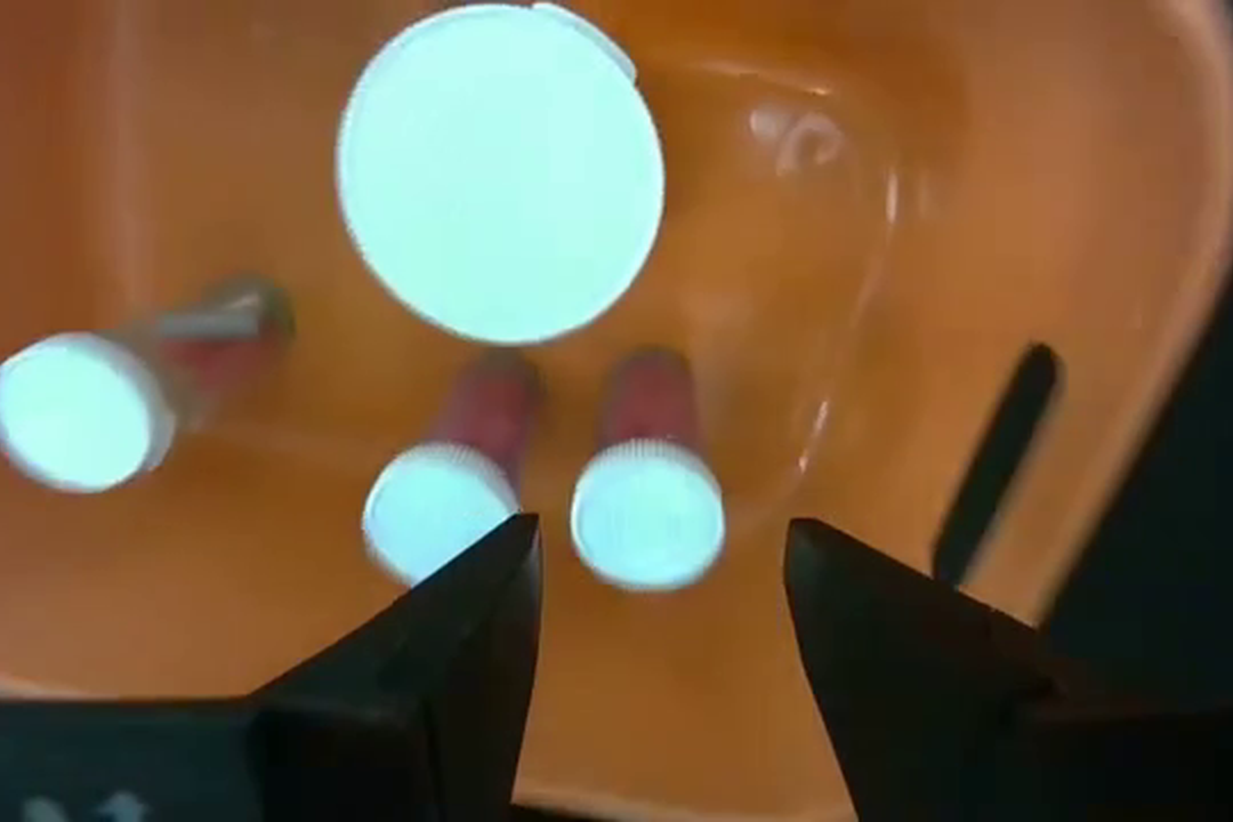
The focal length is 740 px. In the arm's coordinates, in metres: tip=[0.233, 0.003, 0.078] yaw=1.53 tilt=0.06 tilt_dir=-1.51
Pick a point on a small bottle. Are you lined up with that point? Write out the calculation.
Small bottle: at (647, 514)
Where the gripper would land: (665, 477)
Gap right in the image ≈ -0.003 m
Gap up in the image ≈ -0.008 m
Image right, in the arm's axes = (cos(yaw), sin(yaw)) = (cos(1.53), sin(1.53)) = (0.041, 0.999)
Image up, in the arm's axes = (-sin(yaw), cos(yaw)) = (-0.999, 0.041)
Move = gap right × image right + gap up × image up = -0.003 × (0.041, 0.999) + (-0.008) × (-0.999, 0.041) = (0.008, -0.003) m
New position = tip + move = (0.233, 0.003) + (0.008, -0.003) = (0.241, 0.000) m
Distance to move = √(0.008² + (-0.003)²) = 0.009 m
Lined up (within 0.02 m)? 0.009 < 0.02, so yes
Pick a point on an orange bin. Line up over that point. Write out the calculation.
Orange bin: at (962, 163)
Where the gripper would land: (665, 477)
Gap right in the image ≈ 0.059 m
Gap up in the image ≈ 0.052 m
Image right, in the arm's axes = (cos(yaw), sin(yaw)) = (cos(1.53), sin(1.53)) = (0.041, 0.999)
Image up, in the arm's axes = (-sin(yaw), cos(yaw)) = (-0.999, 0.041)
Move = gap right × image right + gap up × image up = 0.059 × (0.041, 0.999) + 0.052 × (-0.999, 0.041) = (-0.050, 0.061) m
New position = tip + move = (0.233, 0.003) + (-0.050, 0.061) = (0.183, 0.064) m
Distance to move = √((-0.050)² + 0.061²) = 0.079 m
Lined up already (within 0.02 m)? 0.079 ≥ 0.02, so no
